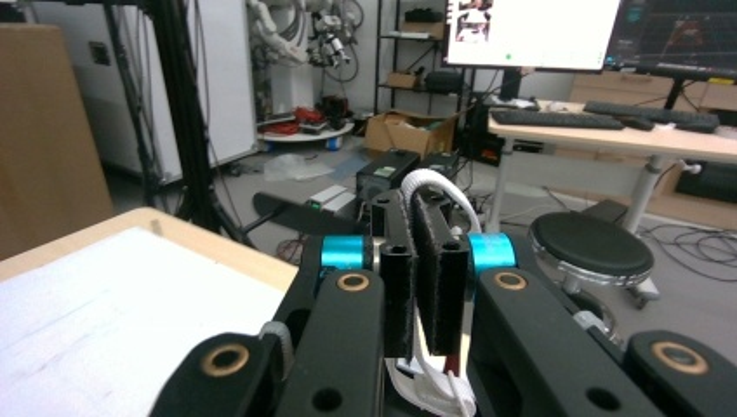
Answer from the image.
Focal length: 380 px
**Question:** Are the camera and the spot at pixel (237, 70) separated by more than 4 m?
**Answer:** no

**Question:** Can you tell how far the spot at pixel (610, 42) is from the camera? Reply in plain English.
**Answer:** 1.37 m, roughly.

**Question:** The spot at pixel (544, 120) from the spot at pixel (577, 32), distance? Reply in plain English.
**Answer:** Looks like 0.38 m.

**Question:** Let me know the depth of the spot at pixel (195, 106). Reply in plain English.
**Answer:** The spot at pixel (195, 106) sits about 1.29 m away.

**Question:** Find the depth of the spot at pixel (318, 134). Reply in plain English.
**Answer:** The camera is 2.85 m from the spot at pixel (318, 134).

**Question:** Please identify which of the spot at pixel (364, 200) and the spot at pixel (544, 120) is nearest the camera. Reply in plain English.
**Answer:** That's the spot at pixel (544, 120).

